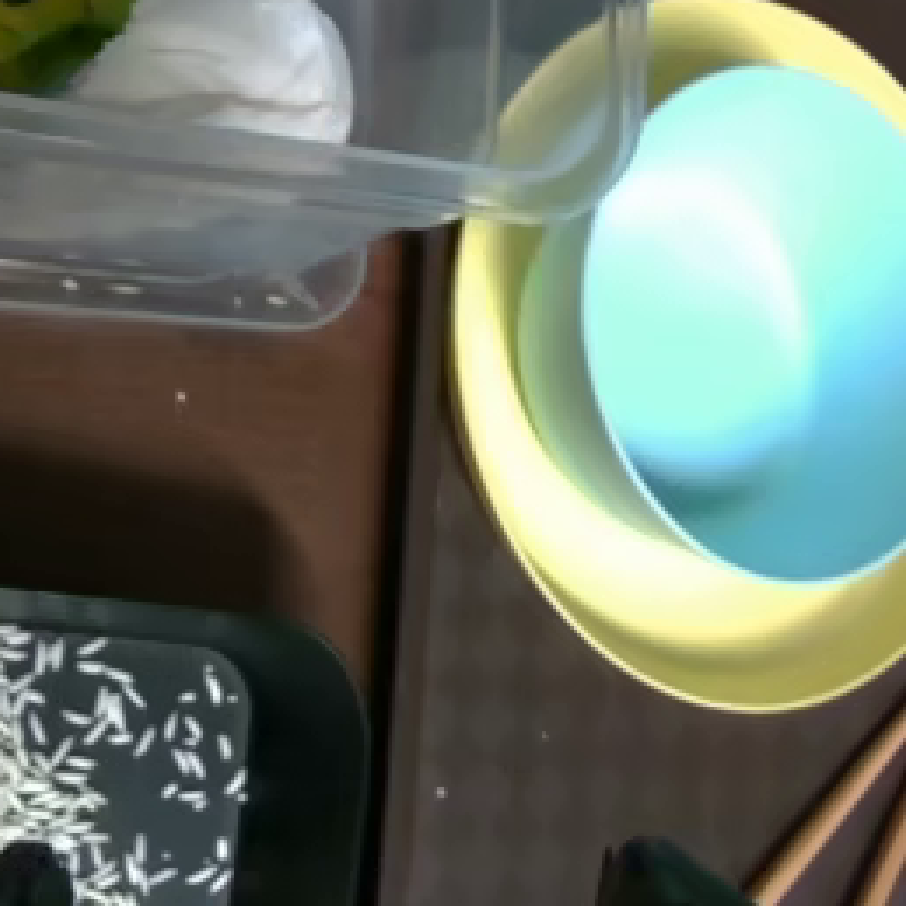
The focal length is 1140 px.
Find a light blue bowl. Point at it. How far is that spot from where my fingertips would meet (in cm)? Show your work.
Where the fingertips would meet: pixel (316, 897), depth ≈ 9.5 cm
Light blue bowl: pixel (781, 285), depth ≈ 31.5 cm
Forward = object depth − fingertip depth = 31.5 − 9.5 = 22.0 cm
Right of the fingertips ≈ 12.7 cm
Down from the fingertips ≈ -9.2 cm
Straight-line distance = √(forward² + right² + down²) = √(22.0² + 12.7² + (-9.2)²) = 27.0 cm
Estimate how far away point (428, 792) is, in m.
0.27
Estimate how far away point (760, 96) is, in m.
0.28
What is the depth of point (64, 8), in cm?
19.8
